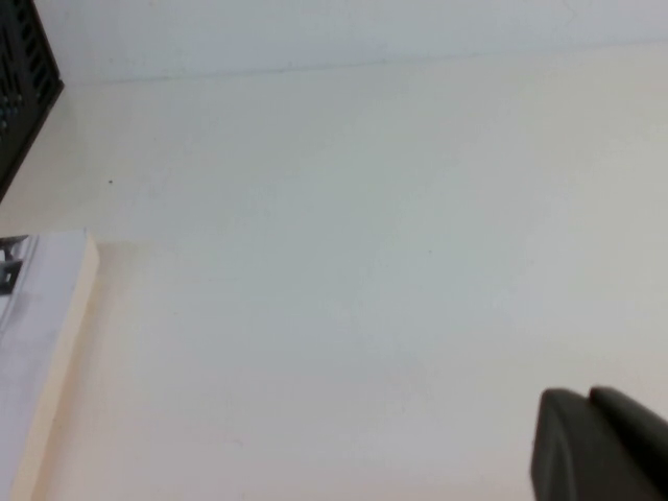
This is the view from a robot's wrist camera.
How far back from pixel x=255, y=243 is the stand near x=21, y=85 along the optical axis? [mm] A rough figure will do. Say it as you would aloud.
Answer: Ninety-seven millimetres
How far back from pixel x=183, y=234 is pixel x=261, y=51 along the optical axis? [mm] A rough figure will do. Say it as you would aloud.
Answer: One hundred fifty-seven millimetres
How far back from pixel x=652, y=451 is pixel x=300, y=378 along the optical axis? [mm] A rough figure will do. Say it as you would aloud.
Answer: Two hundred twenty-four millimetres
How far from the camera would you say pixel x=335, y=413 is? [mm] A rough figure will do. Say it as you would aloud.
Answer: Two hundred ninety-nine millimetres
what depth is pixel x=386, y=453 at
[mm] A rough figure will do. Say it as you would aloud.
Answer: Two hundred eighty-two millimetres
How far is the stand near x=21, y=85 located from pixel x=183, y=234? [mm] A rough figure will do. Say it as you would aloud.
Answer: Two hundred five millimetres
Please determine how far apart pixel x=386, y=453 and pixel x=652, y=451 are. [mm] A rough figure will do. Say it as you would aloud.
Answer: Two hundred one millimetres
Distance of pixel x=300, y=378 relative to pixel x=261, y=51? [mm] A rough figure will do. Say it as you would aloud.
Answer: Three hundred fifty-three millimetres
